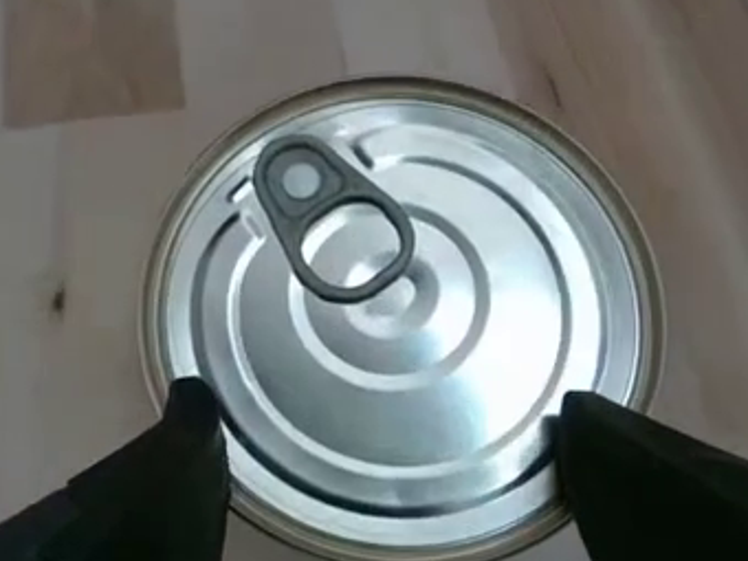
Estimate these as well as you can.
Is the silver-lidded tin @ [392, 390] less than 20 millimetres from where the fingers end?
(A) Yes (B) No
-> A
